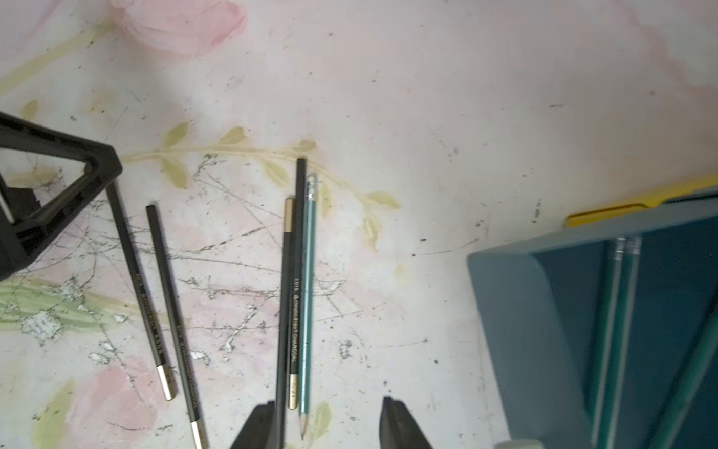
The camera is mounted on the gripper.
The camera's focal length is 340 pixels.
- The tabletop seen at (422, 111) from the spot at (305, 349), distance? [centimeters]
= 20.1
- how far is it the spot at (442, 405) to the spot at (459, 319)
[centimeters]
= 6.3
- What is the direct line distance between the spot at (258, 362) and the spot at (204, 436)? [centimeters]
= 6.3
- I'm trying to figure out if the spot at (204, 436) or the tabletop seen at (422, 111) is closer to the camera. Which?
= spot at (204, 436)
